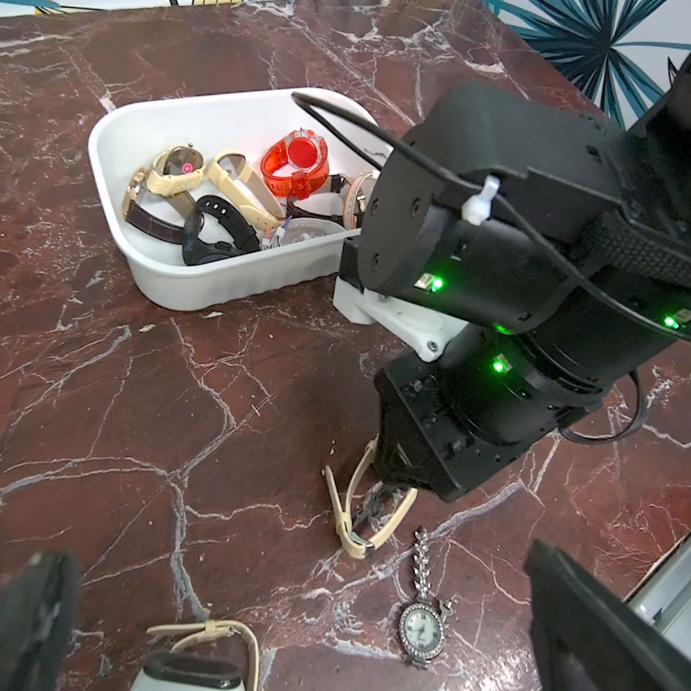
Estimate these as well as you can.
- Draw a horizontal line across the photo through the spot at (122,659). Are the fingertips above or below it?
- The fingertips appear above the spot at (122,659) in the photo.
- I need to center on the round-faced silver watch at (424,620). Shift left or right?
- From what I can see, right.
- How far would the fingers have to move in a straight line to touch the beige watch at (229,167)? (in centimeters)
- I'd put it at 36.9 centimeters.
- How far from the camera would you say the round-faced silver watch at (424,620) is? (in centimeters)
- The camera is 27.6 centimeters from the round-faced silver watch at (424,620).
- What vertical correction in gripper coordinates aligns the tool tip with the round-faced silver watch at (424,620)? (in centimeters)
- The up/down move of the end effector in its own frame that lines it up with the round-faced silver watch at (424,620) is 19.3 centimeters down.
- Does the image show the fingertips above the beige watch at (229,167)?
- No.
